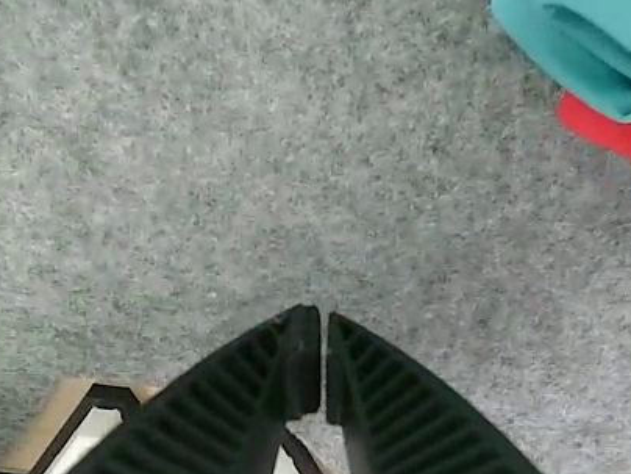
Where along the depth axis is the point at <14, 52>, counting from the camera?
=> 8.0 inches
Where along the depth axis is the point at <556, 55>, counting from the camera?
=> 6.2 inches
Where along the depth axis is the point at <124, 222>, counting from the camera?
=> 8.9 inches
Where along the depth axis is the point at <164, 290>, counting from the camera?
=> 9.4 inches
Where along the depth axis is the point at <385, 75>, counting from the camera?
=> 7.7 inches
Where along the depth axis is the point at <425, 39>, counting from the camera?
=> 7.5 inches
